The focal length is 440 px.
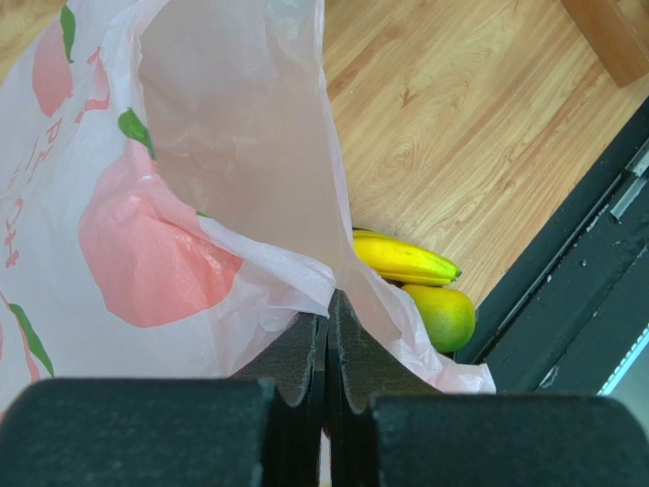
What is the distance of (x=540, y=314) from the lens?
0.461 metres

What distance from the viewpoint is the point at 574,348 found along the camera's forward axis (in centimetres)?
45.8

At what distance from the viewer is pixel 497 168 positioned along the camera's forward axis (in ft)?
1.556

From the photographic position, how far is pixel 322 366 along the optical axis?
0.298 feet

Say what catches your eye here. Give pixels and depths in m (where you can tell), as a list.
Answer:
- mango [440,314]: 0.360 m
- film [197,182]
- banana [405,262]: 0.355 m

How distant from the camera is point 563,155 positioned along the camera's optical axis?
48.2 centimetres

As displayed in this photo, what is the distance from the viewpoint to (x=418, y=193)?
464mm

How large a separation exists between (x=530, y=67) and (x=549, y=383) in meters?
0.347

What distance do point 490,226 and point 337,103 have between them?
0.687ft

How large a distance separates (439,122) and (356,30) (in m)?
0.134

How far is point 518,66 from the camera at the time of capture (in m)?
0.487

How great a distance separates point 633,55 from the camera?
1.505 feet

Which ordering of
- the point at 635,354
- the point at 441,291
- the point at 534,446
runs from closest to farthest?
the point at 534,446 < the point at 441,291 < the point at 635,354

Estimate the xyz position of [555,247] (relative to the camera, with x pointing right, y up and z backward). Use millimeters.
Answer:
(254, -5, -476)

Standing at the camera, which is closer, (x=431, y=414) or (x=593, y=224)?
(x=431, y=414)

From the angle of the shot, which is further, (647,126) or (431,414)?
(647,126)

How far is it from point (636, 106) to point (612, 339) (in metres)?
0.267

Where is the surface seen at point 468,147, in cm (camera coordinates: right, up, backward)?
(15.6, 10.4, -47.4)
